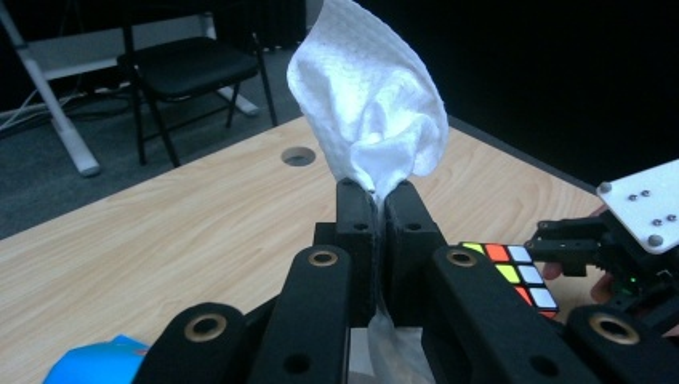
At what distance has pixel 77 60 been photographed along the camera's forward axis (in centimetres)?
148.6

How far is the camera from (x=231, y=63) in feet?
3.779

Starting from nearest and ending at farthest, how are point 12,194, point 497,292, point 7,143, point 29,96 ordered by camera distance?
1. point 497,292
2. point 12,194
3. point 7,143
4. point 29,96

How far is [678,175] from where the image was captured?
211 mm

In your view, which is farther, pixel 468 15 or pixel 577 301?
pixel 468 15

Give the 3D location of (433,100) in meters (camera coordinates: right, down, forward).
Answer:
(0.031, -0.031, 0.116)

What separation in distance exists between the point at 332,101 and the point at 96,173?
60.23 inches

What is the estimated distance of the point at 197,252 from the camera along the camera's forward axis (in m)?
0.368

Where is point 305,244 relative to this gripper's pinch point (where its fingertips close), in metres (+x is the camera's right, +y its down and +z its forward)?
(-0.047, 0.049, 0.268)

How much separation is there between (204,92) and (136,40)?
0.766 m

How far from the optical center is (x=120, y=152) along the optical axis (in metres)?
1.432

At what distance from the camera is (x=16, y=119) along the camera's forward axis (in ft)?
5.038

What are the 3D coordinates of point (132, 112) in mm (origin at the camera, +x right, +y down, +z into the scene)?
(-1009, -389, 1680)

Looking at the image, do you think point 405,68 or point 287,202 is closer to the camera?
point 405,68

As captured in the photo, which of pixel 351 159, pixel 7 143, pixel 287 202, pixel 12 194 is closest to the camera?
pixel 351 159

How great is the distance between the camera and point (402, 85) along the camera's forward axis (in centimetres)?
11.4

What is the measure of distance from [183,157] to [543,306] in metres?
1.454

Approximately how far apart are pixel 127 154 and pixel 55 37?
0.627m

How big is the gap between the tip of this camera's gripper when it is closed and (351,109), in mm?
35

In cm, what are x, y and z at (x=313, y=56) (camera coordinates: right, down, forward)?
(-0.9, -4.7, 12.0)

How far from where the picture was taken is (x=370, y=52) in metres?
0.118

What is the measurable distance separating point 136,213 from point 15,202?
1.191 m

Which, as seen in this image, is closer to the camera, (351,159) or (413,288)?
(413,288)

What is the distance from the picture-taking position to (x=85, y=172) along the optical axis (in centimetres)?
129.7

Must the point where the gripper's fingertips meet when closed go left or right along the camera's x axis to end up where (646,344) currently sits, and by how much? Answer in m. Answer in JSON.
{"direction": "right", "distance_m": 0.036}

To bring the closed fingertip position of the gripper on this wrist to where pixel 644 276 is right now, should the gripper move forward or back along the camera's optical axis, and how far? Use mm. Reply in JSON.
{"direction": "forward", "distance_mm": 115}

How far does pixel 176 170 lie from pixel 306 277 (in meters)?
0.456
